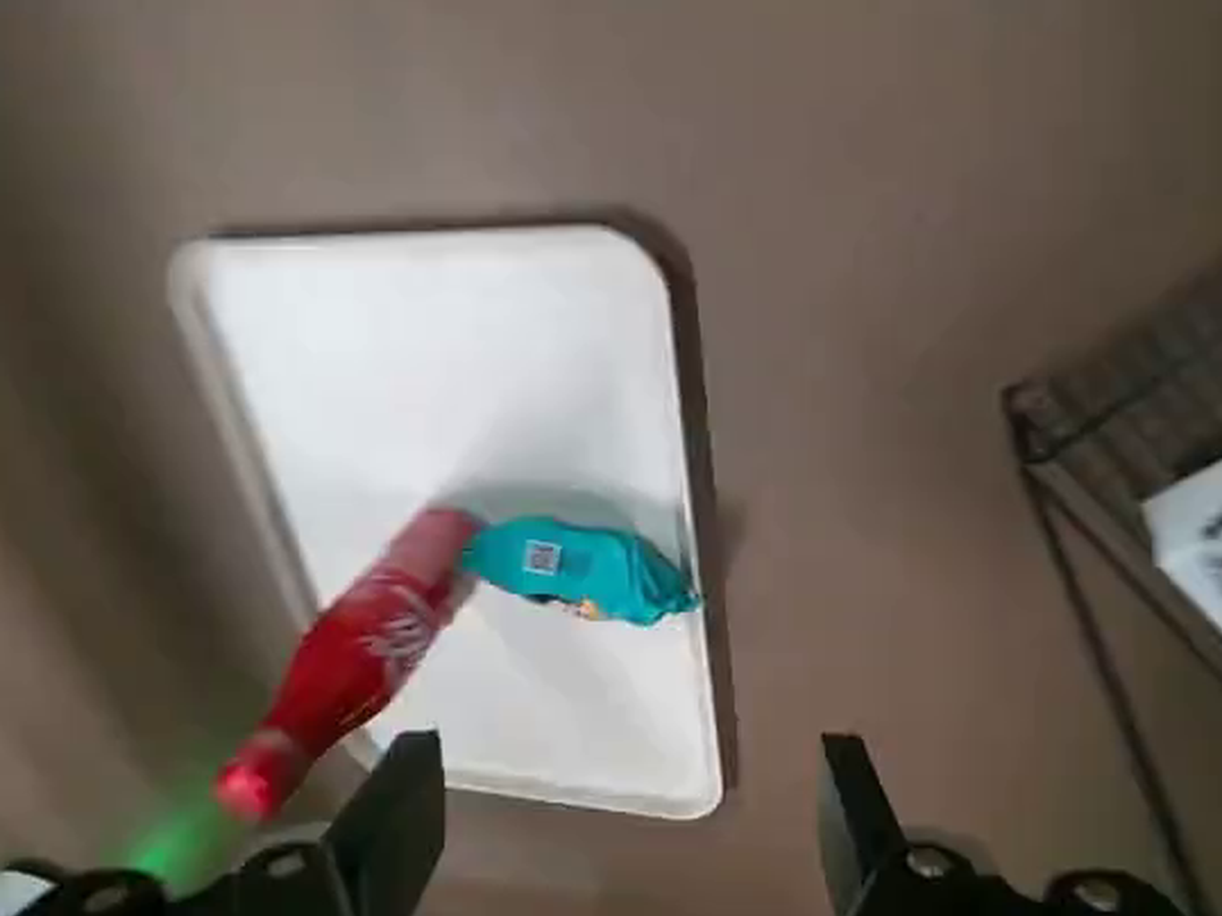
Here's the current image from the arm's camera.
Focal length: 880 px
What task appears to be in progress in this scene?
A gripper appears to be picking up or placing items at a tray.
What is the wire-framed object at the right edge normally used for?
Holding or storing items
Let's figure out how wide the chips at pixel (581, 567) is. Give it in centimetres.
3.9cm.
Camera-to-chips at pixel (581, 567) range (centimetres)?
45.0cm.
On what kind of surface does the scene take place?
The scene takes place on a plain brownish surface.
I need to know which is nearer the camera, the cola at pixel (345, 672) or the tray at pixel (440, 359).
The cola.
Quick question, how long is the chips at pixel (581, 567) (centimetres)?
12.2cm.
